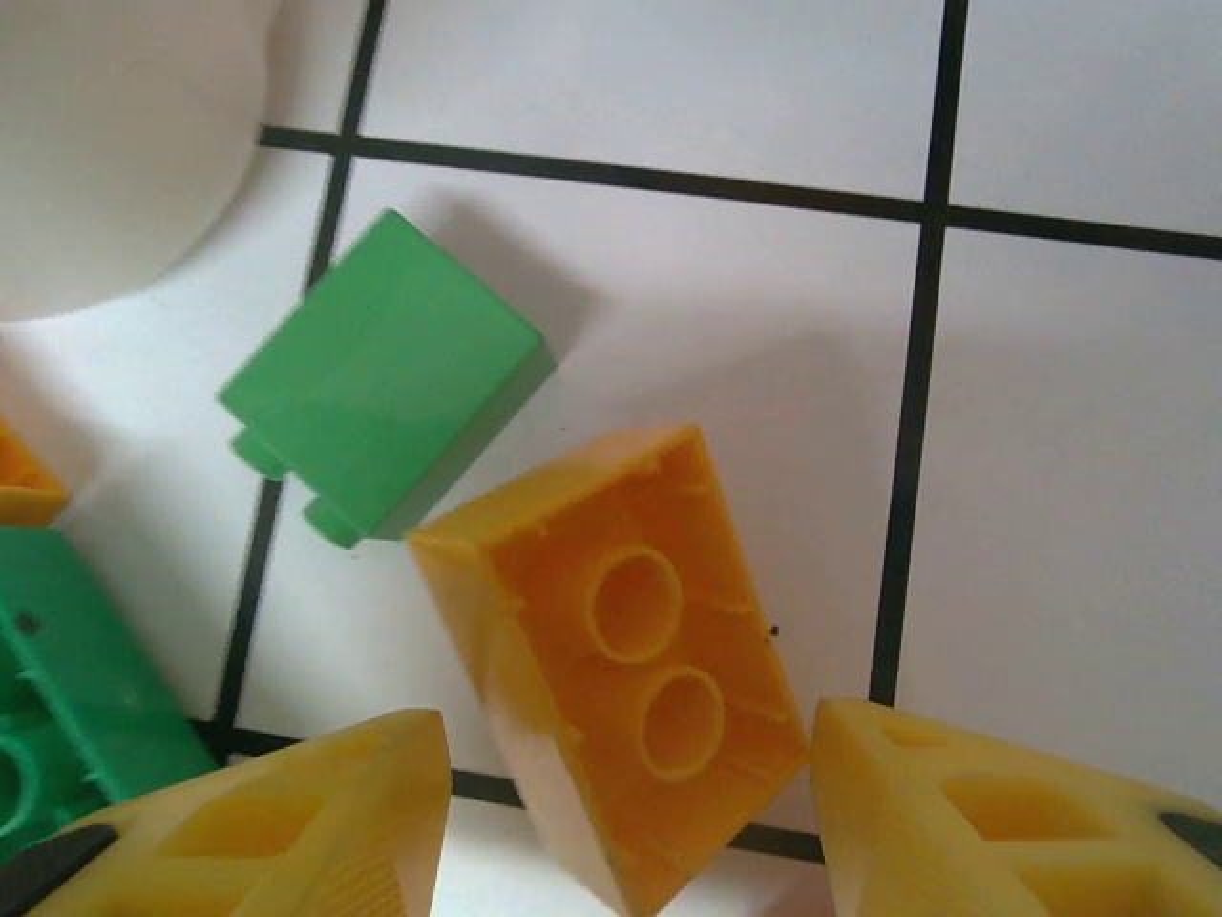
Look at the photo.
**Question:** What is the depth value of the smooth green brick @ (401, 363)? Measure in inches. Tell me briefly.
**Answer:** From the viewpoint of this photo, the smooth green brick @ (401, 363) is 4.2 inches away.

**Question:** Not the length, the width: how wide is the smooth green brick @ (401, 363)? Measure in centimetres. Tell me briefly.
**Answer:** Side to side, the width of the smooth green brick @ (401, 363) is about 3.8 centimetres.

